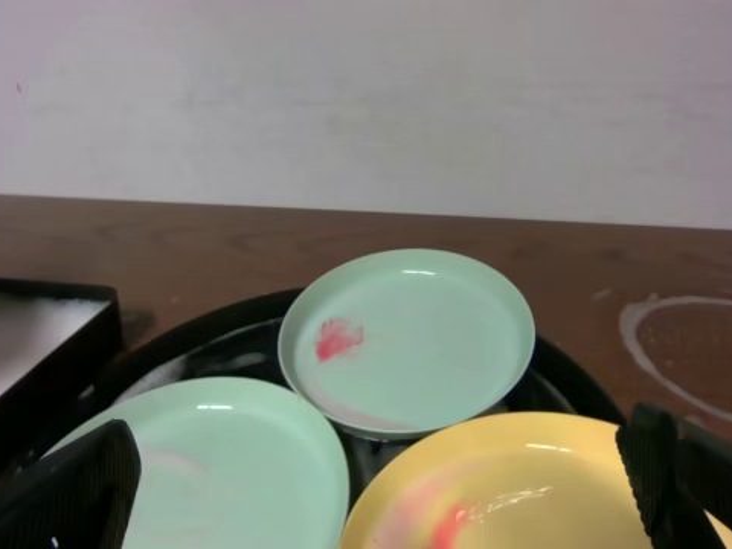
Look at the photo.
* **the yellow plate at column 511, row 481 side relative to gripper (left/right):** Right
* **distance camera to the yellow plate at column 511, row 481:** 26.7 cm
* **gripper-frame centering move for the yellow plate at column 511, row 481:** 7.8 cm to the right, 14.3 cm down
